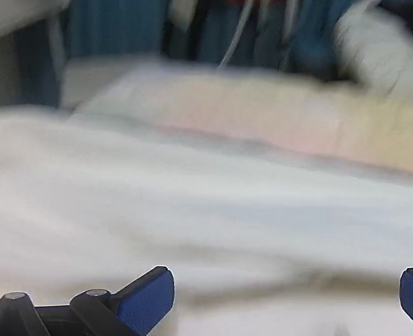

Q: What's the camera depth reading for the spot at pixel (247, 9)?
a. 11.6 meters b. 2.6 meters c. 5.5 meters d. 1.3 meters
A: d
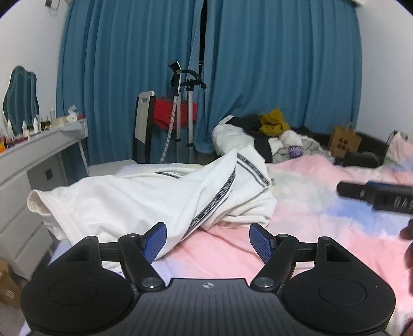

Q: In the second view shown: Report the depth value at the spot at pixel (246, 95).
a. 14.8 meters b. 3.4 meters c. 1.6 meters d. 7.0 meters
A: c
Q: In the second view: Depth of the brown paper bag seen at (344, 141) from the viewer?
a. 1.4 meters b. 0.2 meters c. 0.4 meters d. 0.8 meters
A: a
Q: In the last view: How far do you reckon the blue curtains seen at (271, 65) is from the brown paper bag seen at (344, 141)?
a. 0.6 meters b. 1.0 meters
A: b
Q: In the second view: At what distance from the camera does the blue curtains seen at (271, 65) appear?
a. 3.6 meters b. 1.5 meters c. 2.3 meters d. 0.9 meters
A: b
